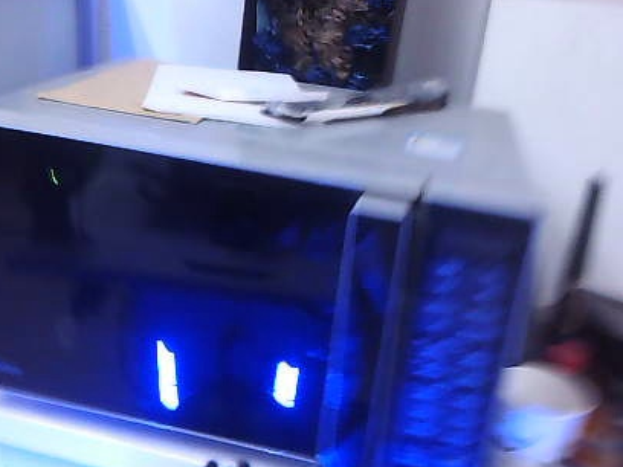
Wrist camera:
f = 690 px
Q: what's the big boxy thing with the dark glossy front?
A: a microwave oven
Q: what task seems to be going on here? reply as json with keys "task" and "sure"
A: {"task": "possibly approaching or using a kitchen appliance", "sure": false}
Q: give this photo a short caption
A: blurry microwave with papers on top
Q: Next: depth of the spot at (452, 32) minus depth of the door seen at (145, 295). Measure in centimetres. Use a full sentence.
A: The depth of the spot at (452, 32) exceeds that of the door seen at (145, 295) by 47.0 cm.
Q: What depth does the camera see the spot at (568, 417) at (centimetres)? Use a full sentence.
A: From where the picture was taken, the spot at (568, 417) is about 57.5 cm away.
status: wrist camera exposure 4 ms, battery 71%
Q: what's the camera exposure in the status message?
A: the wrist camera exposure is 4 ms.
